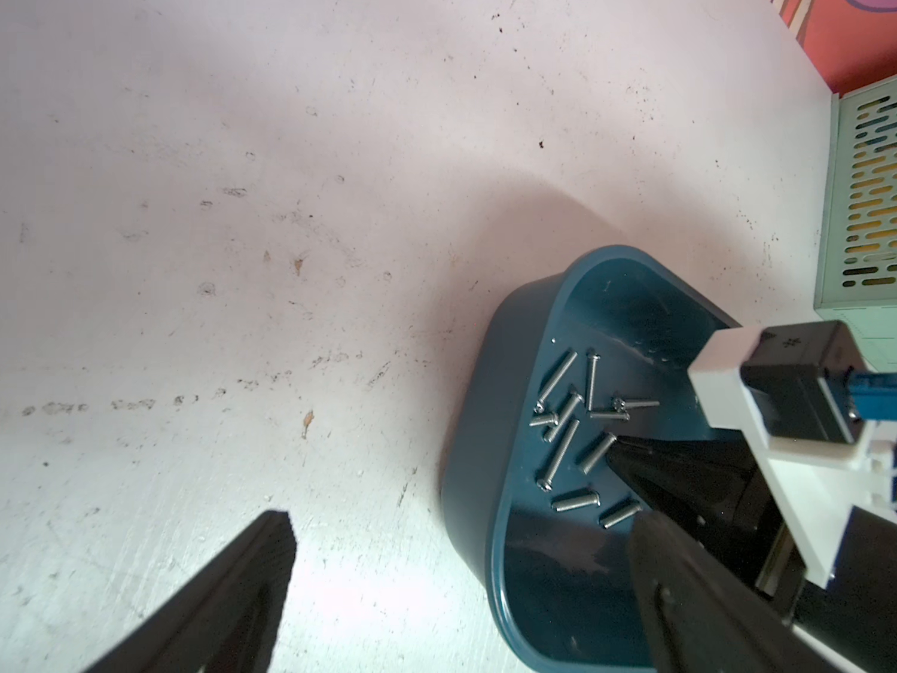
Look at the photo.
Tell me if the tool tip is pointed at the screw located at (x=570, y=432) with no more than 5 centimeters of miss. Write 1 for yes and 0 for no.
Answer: 0
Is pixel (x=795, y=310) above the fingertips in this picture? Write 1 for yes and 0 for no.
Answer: 1
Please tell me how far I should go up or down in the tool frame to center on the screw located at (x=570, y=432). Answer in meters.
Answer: down: 0.082
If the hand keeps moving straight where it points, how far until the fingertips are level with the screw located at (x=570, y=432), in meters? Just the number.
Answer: 0.121
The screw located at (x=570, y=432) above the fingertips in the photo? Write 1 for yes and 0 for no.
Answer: 1
